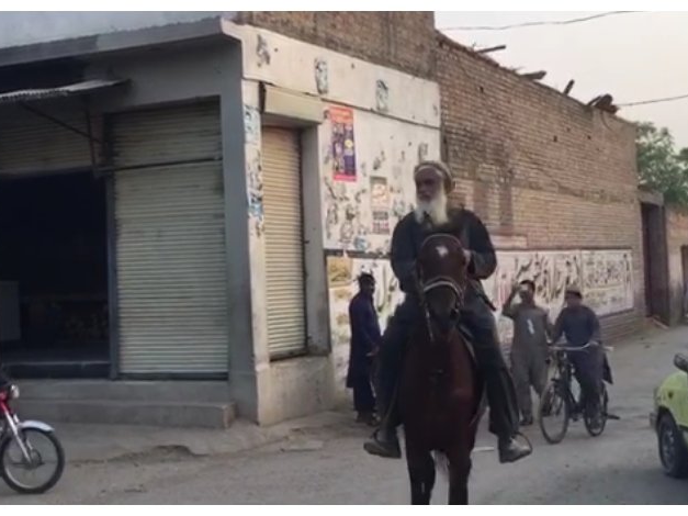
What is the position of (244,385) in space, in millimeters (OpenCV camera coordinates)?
(-1043, 1335, 11871)

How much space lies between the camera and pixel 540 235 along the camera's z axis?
1958cm

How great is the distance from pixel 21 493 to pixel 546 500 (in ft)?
13.4

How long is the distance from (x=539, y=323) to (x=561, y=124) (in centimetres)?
954

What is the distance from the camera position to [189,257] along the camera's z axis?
40.5 feet

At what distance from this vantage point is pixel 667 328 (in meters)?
25.6

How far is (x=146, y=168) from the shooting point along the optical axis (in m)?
12.5

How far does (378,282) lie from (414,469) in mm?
7618

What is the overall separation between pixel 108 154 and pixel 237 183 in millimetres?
1724

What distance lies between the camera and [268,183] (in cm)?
1258

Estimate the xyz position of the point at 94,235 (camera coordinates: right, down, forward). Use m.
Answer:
(-3.77, -0.34, 17.24)

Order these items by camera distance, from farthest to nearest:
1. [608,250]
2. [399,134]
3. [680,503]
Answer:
[608,250] → [399,134] → [680,503]

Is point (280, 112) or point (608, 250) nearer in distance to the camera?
point (280, 112)

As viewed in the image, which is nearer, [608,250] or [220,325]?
[220,325]

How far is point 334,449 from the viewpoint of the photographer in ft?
36.7

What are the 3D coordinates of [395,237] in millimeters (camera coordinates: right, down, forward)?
(308, -121, 6782)

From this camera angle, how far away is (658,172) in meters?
37.1

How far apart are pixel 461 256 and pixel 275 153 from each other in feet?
22.1

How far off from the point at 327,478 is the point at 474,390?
3.27 m

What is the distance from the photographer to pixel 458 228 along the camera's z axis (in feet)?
22.1

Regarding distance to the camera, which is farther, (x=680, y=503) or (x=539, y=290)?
(x=539, y=290)

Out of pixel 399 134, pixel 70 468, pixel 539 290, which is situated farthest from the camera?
pixel 539 290

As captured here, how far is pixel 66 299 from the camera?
1714 centimetres
